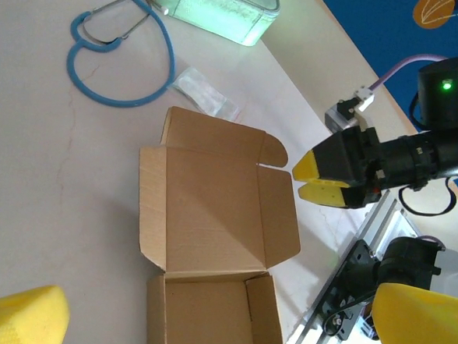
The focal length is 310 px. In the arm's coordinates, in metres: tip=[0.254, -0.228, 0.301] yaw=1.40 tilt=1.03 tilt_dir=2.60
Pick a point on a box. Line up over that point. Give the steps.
Box: at (218, 220)
Spot straight below the gripper: (80, 333)
Error right in the image ≈ 0.133 m
Error up in the image ≈ 0.128 m
Image right, in the arm's axes = (cos(yaw), sin(yaw)) = (cos(1.40), sin(1.40)) = (0.170, 0.985)
Image up, in the arm's axes = (-sin(yaw), cos(yaw)) = (-0.985, 0.170)
Move = error right × image right + error up × image up = 0.133 × (0.170, 0.985) + 0.128 × (-0.985, 0.170) = (-0.103, 0.153) m
New position = tip + move = (0.254, -0.228) + (-0.103, 0.153) = (0.151, -0.075) m
Length of the move = √((-0.103)² + 0.153²) = 0.184 m
Lined up before moving (within 0.02 m)? 0.184 ≥ 0.02, so no
